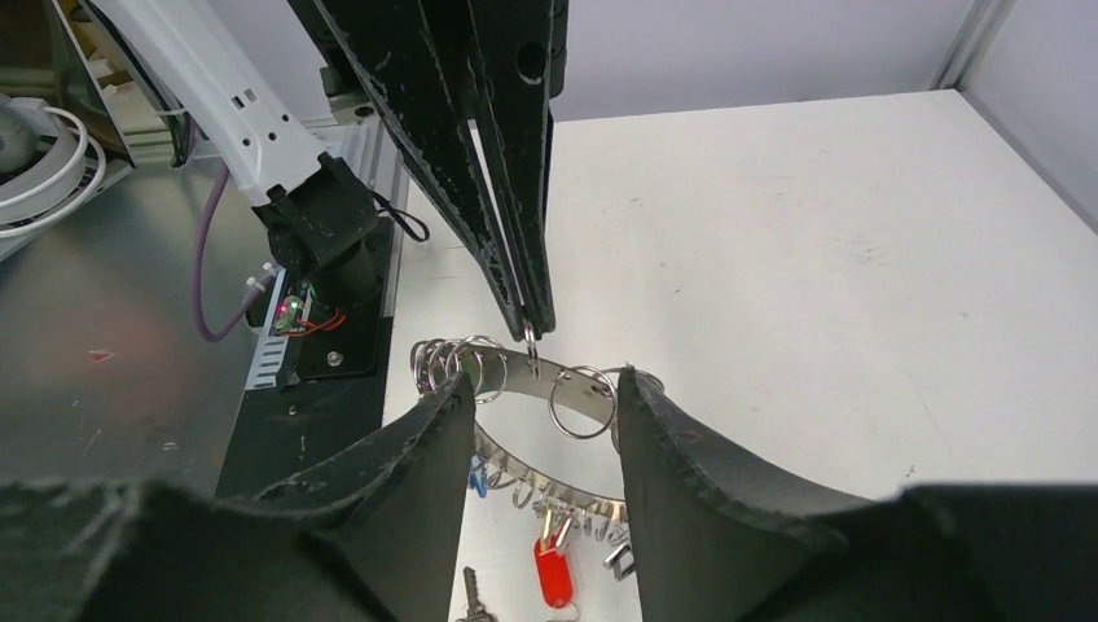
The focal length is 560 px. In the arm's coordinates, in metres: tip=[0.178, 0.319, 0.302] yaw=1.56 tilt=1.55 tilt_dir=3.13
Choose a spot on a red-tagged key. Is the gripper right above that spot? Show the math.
Red-tagged key: at (554, 575)
Where the gripper would land: (570, 607)
Offset right in the image ≈ -0.010 m
Offset up in the image ≈ 0.019 m
Image right, in the arm's axes = (cos(yaw), sin(yaw)) = (cos(1.56), sin(1.56)) = (0.011, 1.000)
Image up, in the arm's axes = (-sin(yaw), cos(yaw)) = (-1.000, 0.011)
Move = offset right × image right + offset up × image up = -0.010 × (0.011, 1.000) + 0.019 × (-1.000, 0.011) = (-0.019, -0.010) m
New position = tip + move = (0.178, 0.319) + (-0.019, -0.010) = (0.159, 0.309) m
Length of the move = √((-0.019)² + (-0.010)²) = 0.021 m
Lined up (within 0.02 m)? 0.021 ≥ 0.02, so no
